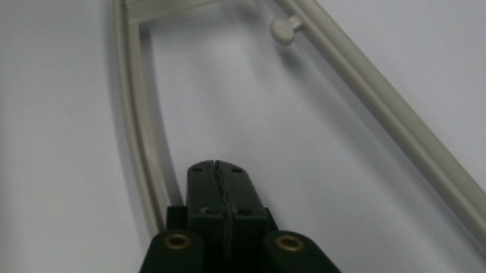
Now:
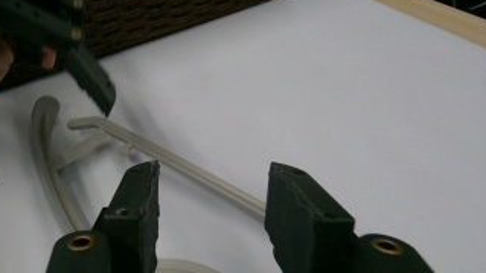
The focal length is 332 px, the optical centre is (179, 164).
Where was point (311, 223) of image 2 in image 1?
on the gripper
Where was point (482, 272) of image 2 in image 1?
out of view
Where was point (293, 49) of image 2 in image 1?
out of view
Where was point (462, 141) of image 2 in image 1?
out of view
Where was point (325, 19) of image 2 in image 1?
out of view
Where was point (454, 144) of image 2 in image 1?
out of view
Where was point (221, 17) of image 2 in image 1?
out of view
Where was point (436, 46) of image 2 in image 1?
out of view
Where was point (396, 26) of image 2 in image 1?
out of view
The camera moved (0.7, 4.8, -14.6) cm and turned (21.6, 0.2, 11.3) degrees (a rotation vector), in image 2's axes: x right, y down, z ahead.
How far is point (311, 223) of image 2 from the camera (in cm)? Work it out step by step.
Same point in image 1: it moves with the camera, so can't triangulate
Depth ≈ 7.3 cm
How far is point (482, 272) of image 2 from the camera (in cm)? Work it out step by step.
Same point in image 1: out of view, so can't triangulate
Depth ≈ 18.3 cm
